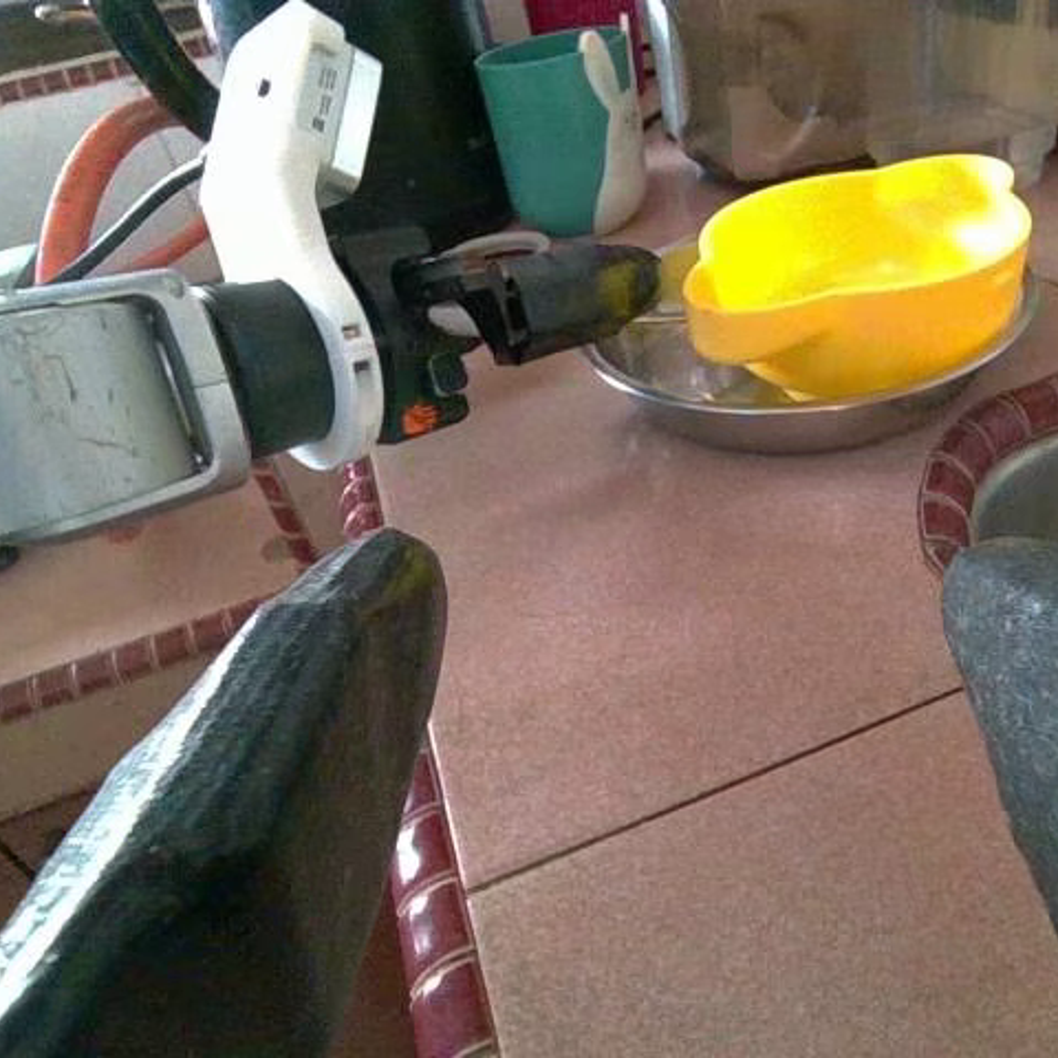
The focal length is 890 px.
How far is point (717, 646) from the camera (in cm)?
23.4
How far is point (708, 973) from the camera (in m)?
0.168
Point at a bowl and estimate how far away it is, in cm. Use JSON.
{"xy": [922, 236], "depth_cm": 32.9}
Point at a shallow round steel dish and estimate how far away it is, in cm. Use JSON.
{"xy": [721, 406], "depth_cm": 28.2}
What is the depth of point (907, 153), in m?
0.452
